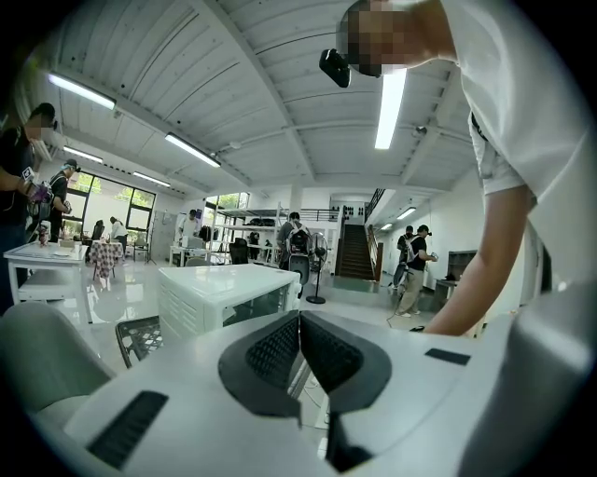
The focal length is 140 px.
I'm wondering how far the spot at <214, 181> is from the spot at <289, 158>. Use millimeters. About 2773 mm.
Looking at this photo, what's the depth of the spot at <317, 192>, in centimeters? Estimated at 476.2 cm.
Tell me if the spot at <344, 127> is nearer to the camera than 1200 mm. No
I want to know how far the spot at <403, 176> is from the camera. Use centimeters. I'd estimate 247.1 cm.
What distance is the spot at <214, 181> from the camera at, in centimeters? The depth is 394.5 cm.
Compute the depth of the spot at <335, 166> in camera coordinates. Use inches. It's roughly 110.8 in from the lens.
